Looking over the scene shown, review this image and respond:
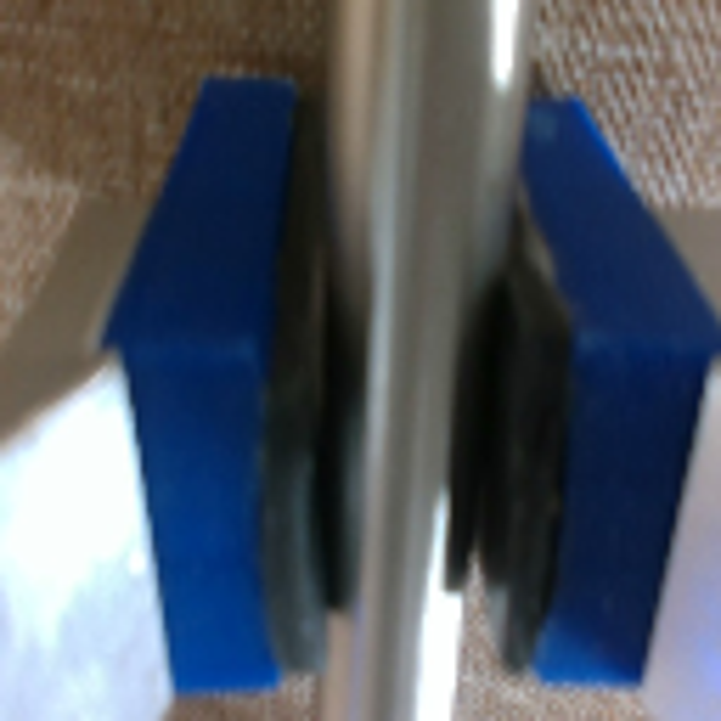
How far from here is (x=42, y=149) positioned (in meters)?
0.20

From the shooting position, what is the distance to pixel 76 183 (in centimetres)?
20.0

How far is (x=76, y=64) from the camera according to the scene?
189 mm

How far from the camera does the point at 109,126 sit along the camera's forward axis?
0.19m

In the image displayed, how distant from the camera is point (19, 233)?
0.672ft
